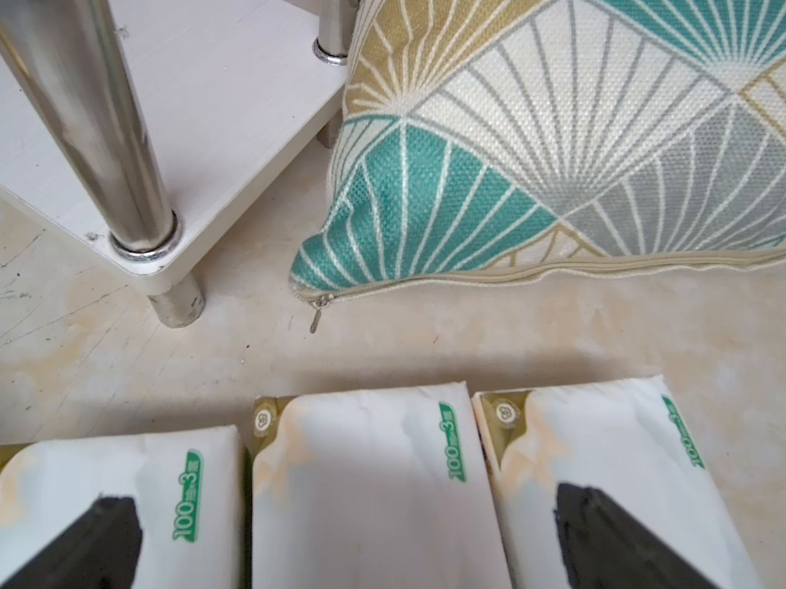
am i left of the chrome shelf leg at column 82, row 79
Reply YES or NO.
NO
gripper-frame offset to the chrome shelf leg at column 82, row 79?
left by 7.7 cm, up by 7.5 cm, forward by 7.8 cm
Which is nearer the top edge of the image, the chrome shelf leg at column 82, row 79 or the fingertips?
the chrome shelf leg at column 82, row 79
